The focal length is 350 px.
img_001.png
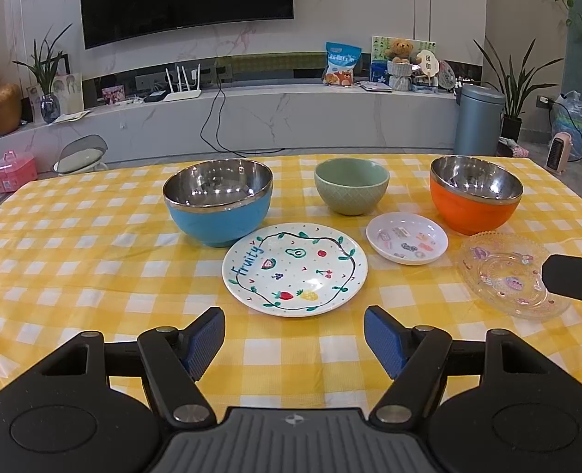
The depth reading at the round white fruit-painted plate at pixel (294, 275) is thirty-five centimetres.
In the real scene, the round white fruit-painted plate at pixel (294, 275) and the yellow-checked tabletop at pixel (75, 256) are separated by twenty-nine centimetres, point to point.
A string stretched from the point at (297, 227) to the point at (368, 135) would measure one hundred fifty-three centimetres.
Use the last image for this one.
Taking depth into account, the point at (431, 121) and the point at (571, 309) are one hundred sixty-nine centimetres apart.
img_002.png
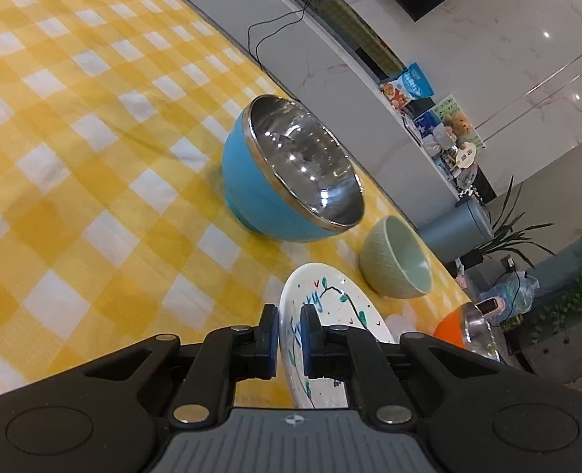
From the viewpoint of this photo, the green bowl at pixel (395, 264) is thirty-three centimetres away.
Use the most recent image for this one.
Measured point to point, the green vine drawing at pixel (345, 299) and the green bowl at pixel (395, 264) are fifteen centimetres apart.
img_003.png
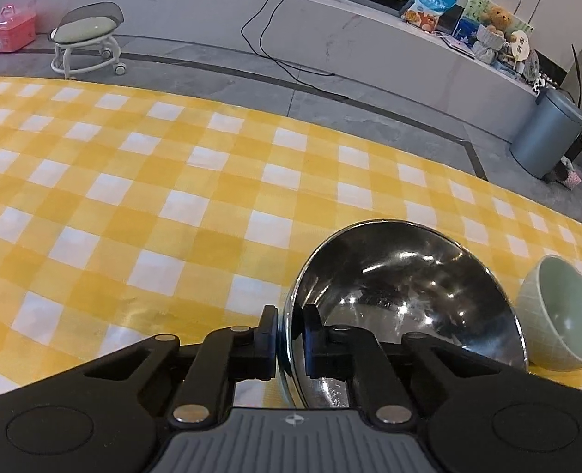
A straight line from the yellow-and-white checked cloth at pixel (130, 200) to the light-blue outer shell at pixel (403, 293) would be twenty centimetres long.
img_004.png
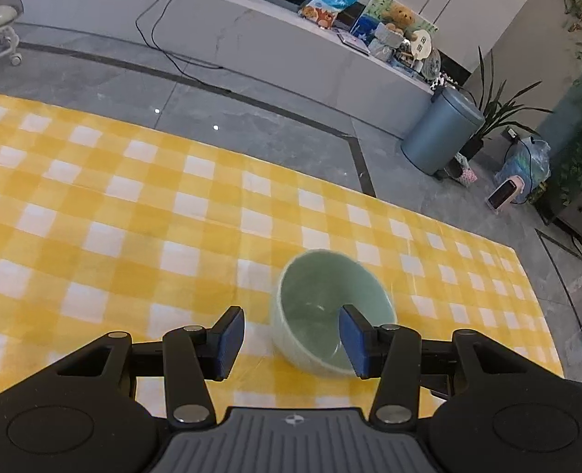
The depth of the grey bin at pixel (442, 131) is one hundred forty-six centimetres.
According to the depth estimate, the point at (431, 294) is thirty-eight centimetres from the camera.
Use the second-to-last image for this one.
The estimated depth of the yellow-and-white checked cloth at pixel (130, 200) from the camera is twenty-three centimetres.
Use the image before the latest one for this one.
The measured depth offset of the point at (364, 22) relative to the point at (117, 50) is nineteen centimetres.
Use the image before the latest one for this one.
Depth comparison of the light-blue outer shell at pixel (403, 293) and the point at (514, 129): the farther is the point at (514, 129).
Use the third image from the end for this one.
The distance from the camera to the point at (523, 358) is two hundred fifty centimetres.
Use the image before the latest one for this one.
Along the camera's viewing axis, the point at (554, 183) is one hundred forty-one centimetres out.
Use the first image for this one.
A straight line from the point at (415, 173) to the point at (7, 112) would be two hundred forty-nine centimetres long.
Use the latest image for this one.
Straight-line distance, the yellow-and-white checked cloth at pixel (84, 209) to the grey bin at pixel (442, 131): one hundred fifty-seven centimetres.
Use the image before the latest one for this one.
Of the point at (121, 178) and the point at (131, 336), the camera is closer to the point at (131, 336).
